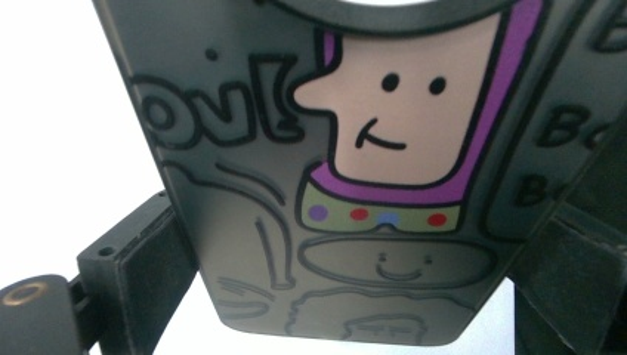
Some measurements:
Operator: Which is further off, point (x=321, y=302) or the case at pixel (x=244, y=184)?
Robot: Point (x=321, y=302)
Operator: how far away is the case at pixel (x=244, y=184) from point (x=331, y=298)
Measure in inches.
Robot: 1.7in
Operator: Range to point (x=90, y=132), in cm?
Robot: 16.2cm
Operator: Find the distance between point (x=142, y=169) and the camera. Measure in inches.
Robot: 6.2in
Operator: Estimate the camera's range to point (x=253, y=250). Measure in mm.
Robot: 73mm
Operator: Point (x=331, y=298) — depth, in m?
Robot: 0.083m
